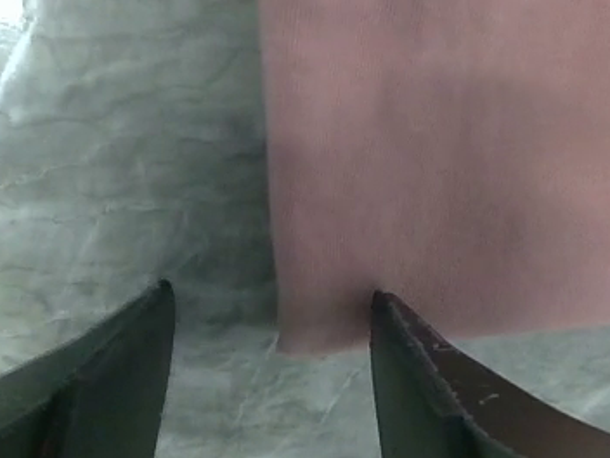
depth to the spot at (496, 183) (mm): 148
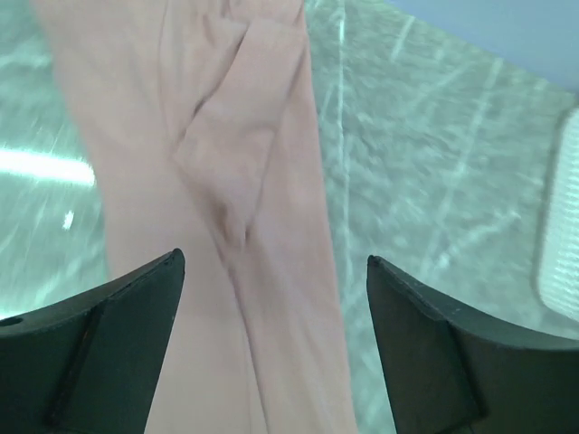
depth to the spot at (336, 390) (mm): 387
